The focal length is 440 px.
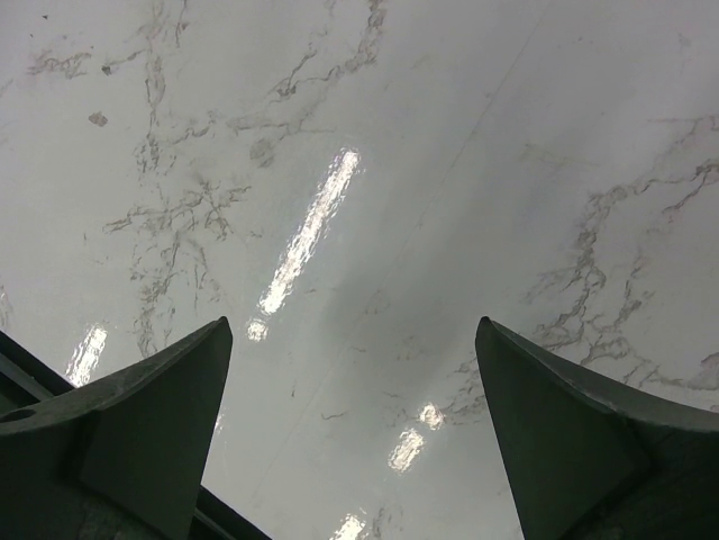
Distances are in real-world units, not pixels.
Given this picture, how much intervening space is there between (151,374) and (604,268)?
0.547 ft

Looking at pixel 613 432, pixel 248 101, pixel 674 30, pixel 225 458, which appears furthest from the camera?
pixel 225 458

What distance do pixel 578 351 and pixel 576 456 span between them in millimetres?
111

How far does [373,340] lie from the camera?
0.201 meters

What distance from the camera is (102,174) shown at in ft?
0.741

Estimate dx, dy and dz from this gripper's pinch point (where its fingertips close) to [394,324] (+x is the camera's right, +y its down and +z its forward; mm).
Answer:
(19, 3, 49)

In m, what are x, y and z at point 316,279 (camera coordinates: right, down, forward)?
(-0.019, 0.004, 0.204)

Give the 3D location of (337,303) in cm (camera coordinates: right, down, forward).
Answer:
(-0.9, 1.5, 20.3)

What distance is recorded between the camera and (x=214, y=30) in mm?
203

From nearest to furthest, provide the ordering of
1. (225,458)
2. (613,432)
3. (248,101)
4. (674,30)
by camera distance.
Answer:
(613,432) < (674,30) < (248,101) < (225,458)

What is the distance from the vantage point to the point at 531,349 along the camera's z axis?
0.373ft

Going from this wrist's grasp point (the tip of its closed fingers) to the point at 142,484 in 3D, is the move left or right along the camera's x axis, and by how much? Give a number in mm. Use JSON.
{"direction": "left", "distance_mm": 42}

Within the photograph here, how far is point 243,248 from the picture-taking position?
21.2 cm

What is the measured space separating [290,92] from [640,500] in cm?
19.0

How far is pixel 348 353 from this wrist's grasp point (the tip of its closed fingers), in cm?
5.9

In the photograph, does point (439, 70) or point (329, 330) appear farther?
point (329, 330)

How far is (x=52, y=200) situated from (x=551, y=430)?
0.856ft

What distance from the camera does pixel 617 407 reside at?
7.7cm

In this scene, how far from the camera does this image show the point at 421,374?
19.8 cm

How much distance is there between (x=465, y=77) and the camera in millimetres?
180

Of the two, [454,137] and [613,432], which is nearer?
[613,432]

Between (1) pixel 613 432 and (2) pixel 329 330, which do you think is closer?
(1) pixel 613 432

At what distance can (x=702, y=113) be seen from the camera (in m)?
0.162

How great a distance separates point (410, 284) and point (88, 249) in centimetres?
17.3

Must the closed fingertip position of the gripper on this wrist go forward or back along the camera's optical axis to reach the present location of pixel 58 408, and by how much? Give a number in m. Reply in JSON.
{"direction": "back", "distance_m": 0.070}

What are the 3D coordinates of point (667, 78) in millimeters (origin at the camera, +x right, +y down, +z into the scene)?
(117, -72, 163)

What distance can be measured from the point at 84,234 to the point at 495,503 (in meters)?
0.245
